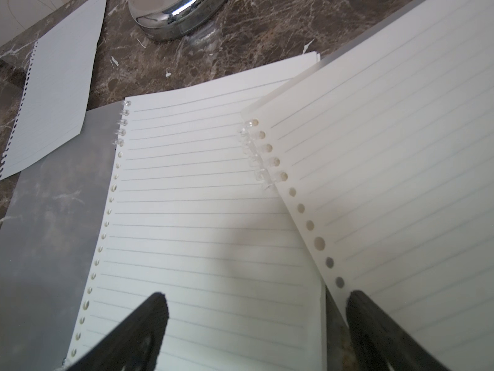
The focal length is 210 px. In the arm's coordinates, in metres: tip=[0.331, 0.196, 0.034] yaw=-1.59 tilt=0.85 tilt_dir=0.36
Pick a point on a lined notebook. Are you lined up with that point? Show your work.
Lined notebook: pixel (409, 137)
Going straight down, the gripper lands at: (273, 294)
Error right in the picture ≈ 0.078 m
Error up in the picture ≈ 0.077 m
Picture right, in the arm's axes = (cos(yaw), sin(yaw)) = (cos(-1.59), sin(-1.59)) = (-0.019, -1.000)
Picture up, in the arm's axes = (-sin(yaw), cos(yaw)) = (1.000, -0.019)
Move = error right × picture right + error up × picture up = 0.078 × (-0.019, -1.000) + 0.077 × (1.000, -0.019) = (0.076, -0.079) m
New position = tip + move = (0.331, 0.196) + (0.076, -0.079) = (0.407, 0.117) m
Length of the move = √(0.076² + (-0.079)²) = 0.110 m
Lined up (within 0.02 m)? 0.110 ≥ 0.02, so no
